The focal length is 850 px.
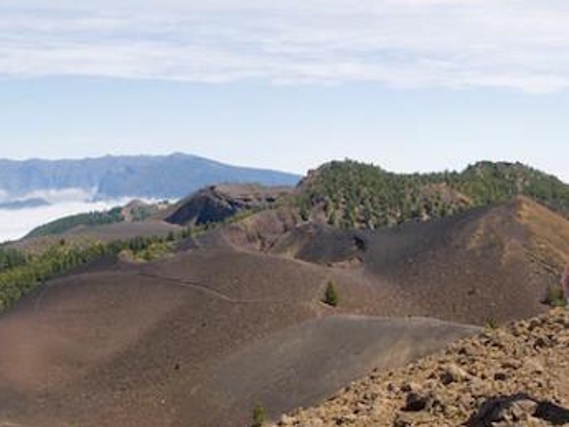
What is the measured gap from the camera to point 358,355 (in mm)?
53457

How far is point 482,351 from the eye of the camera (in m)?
11.7

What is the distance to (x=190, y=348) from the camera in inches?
2752

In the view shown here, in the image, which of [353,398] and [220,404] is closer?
[353,398]

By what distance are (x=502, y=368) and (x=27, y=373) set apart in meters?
68.2

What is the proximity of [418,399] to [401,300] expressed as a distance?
226 ft

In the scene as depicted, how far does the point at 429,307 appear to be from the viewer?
75.7 metres

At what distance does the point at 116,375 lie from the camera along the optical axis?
69978 millimetres

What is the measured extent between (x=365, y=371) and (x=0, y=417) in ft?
102

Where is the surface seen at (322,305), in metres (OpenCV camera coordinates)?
(3.28, 8.01, 73.46)

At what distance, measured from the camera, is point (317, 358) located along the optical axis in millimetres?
56114

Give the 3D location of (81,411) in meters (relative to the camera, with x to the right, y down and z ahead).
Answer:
(-15.51, 15.16, 65.07)

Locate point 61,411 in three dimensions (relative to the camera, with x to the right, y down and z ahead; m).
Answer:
(-17.13, 15.26, 65.57)

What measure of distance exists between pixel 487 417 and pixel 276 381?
159 ft

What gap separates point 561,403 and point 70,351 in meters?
71.4

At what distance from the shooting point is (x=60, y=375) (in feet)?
237

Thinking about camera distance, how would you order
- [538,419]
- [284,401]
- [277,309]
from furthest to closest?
[277,309] > [284,401] > [538,419]

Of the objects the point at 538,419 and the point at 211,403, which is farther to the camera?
the point at 211,403

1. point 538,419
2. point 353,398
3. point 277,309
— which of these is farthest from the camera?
point 277,309

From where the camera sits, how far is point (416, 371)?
11.7 m

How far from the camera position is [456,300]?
76.4 meters

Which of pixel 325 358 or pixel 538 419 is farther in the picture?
pixel 325 358

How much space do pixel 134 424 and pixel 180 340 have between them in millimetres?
12743
